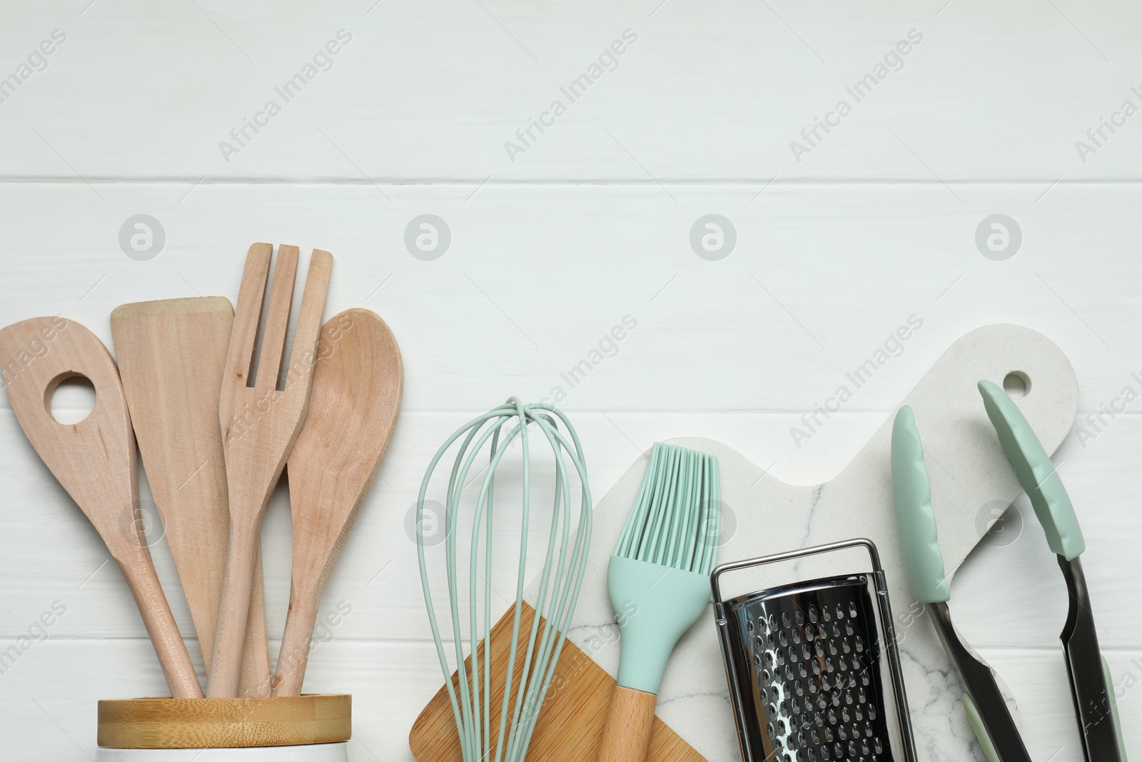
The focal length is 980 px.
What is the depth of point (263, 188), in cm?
31.8
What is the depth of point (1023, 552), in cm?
29.3
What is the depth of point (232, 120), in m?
0.32
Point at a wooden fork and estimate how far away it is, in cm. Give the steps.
Position in the image: (262, 428)
Opposite edges: (220, 696), (289, 247)
Size in pixels = √((289 - 220)² + (696 - 247)²) = 454 px
Actual size ≈ 13.3 cm
Depth = focal length × actual size / size in pixels = 980 × 13.3 / 454 = 28.7 cm
